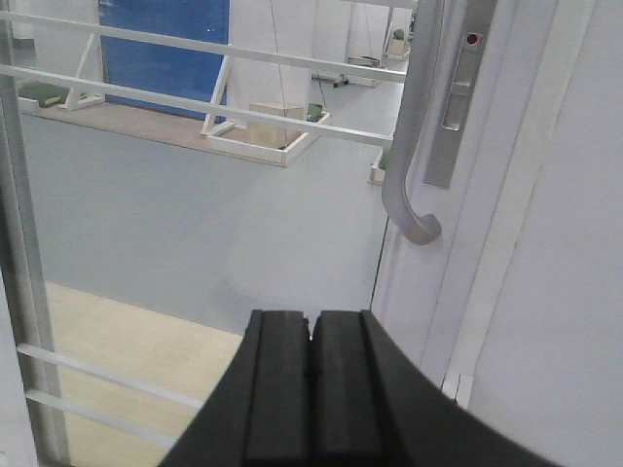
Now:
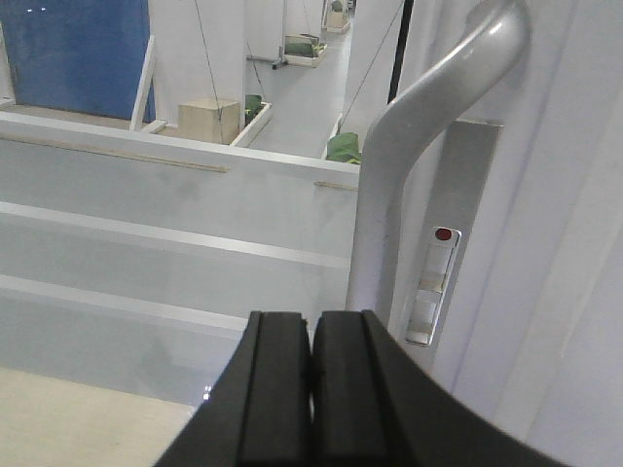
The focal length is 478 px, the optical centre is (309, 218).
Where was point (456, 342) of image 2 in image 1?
[477, 126]
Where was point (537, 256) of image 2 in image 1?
[532, 55]
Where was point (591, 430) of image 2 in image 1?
[573, 205]
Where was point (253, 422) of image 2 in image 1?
on the gripper
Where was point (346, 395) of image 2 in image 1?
on the gripper
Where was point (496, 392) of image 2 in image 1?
[504, 169]
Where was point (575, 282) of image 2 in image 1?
[558, 77]
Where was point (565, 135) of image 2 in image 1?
out of view
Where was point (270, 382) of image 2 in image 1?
on the gripper
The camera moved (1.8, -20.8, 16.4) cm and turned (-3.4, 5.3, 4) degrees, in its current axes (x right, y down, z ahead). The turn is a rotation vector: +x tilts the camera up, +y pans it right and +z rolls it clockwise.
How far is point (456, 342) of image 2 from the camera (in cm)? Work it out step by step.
Same point in image 1: (477, 126)
Lens distortion: small
Without the rotation = (477, 126) rotated by (3.4, -5.3, -4) degrees = (423, 89)
Shift in y = 89 - 342 = -253 px
Pixels from centre = 89 - 218 = -129 px
Depth = (focal length * move down - pixels from centre * move ahead) / shift = (478 * (-20.8) - (-129) * 16.4) / (-253) = (-9942.4 - (-2115.6)) / (-253) = -7826.8 / (-253) = 30.9 cm
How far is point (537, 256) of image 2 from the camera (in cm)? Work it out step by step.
Same point in image 1: (532, 55)
Lens distortion: small
Without the rotation = (532, 55) rotated by (3.4, -5.3, -4) degrees = (472, 16)
Shift in y = 16 - 256 = -240 px
Pixels from centre = 16 - 218 = -202 px
Depth = (focal length * move down - pixels from centre * move ahead) / shift = (478 * (-20.8) - (-202) * 16.4) / (-240) = (-9942.4 - (-3312.8)) / (-240) = -6629.6 / (-240) = 27.6 cm
